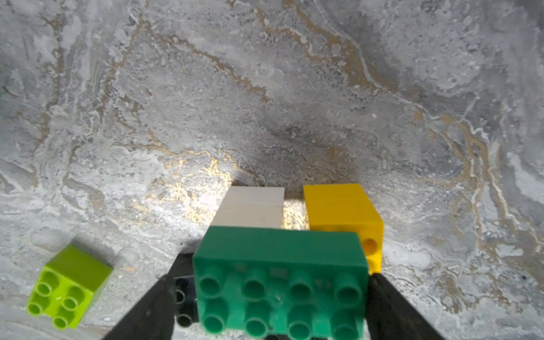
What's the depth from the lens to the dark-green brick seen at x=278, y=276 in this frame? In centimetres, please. 9.1 centimetres
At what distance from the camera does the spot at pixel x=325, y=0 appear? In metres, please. 0.117 metres
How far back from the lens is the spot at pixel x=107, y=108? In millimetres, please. 139 millimetres
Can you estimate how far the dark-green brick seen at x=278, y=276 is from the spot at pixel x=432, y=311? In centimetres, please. 14.1 centimetres
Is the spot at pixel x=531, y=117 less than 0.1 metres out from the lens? no
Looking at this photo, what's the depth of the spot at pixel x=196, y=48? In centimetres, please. 12.6 centimetres
